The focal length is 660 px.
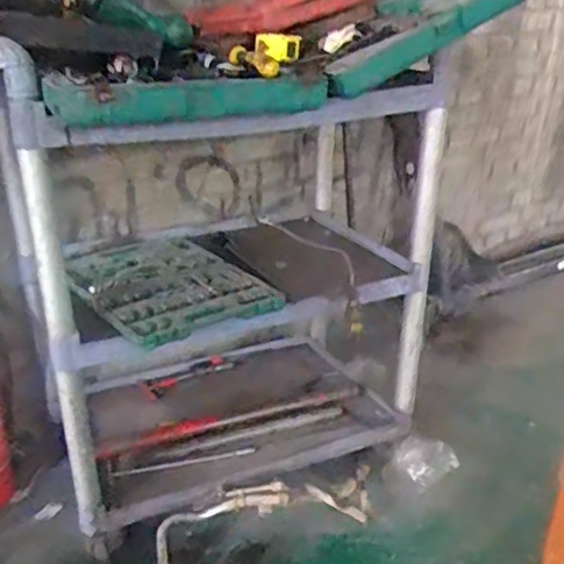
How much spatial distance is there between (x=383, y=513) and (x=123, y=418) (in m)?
0.564

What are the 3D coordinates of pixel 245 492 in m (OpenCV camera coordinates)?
(-0.064, 0.375, 1.152)

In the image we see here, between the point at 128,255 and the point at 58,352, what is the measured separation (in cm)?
32.1

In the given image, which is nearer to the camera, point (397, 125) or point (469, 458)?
point (469, 458)

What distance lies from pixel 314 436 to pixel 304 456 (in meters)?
0.044

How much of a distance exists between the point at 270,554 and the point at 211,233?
27.77 inches

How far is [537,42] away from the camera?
6.983ft

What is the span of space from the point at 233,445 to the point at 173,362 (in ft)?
1.019

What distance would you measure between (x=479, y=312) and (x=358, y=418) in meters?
0.743

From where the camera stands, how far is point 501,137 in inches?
84.38

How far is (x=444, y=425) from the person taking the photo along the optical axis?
148.0 centimetres

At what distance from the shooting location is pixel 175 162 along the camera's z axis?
58.65 inches

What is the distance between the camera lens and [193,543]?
110.4cm

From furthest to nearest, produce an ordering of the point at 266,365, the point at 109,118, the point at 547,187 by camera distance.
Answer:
the point at 547,187 > the point at 266,365 > the point at 109,118

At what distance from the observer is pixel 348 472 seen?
1329 mm

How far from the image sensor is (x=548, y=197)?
2386 millimetres

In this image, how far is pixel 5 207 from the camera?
1190mm

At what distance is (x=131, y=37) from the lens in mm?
938

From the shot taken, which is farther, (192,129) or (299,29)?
(299,29)

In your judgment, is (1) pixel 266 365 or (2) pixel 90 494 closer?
(2) pixel 90 494

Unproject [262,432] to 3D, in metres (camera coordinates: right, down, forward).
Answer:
(-0.039, 0.292, 1.267)

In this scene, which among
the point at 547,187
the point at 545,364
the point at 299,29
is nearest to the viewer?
the point at 299,29

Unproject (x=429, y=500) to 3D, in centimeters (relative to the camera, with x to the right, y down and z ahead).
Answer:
(29.6, 43.8, 130.3)
